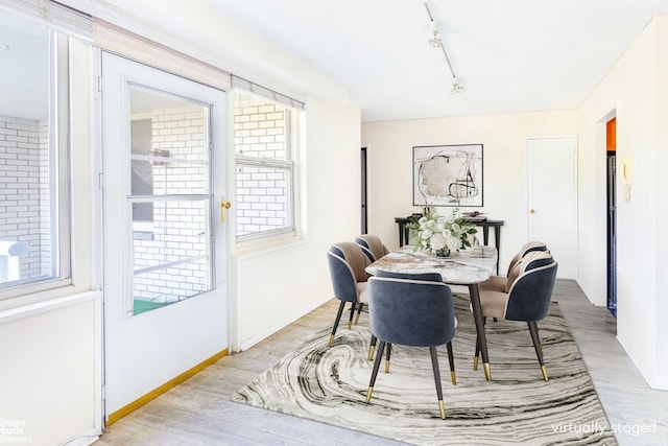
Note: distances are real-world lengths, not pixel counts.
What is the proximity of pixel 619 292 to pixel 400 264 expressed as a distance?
6.28 feet

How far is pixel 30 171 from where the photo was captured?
2.04 metres

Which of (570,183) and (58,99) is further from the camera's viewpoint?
(570,183)

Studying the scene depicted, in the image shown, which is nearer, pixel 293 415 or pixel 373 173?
pixel 293 415

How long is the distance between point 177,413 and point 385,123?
17.8 ft

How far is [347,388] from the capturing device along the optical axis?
9.10 ft

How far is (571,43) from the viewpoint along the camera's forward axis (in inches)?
133

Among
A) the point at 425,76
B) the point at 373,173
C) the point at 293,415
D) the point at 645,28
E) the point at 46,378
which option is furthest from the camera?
the point at 373,173

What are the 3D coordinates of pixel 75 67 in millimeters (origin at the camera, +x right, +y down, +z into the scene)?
(-1307, -787, 2178)

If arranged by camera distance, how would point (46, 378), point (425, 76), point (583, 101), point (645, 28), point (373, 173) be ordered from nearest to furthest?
point (46, 378), point (645, 28), point (425, 76), point (583, 101), point (373, 173)

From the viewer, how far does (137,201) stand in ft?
8.46

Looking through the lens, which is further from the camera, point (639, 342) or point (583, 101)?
point (583, 101)

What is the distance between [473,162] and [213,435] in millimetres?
5363

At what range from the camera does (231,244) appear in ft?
11.2

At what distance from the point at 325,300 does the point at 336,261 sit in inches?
68.2

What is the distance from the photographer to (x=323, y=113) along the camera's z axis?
4832mm

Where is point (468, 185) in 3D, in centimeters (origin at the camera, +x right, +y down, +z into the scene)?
(202, -57, 648)

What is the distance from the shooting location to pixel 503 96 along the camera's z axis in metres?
5.24

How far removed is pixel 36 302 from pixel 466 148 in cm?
576

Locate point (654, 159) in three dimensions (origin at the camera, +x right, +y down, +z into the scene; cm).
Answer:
(207, -41, 278)

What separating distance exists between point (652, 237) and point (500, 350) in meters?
1.33

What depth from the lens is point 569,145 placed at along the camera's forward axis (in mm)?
6012

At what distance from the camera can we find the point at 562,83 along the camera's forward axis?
458cm
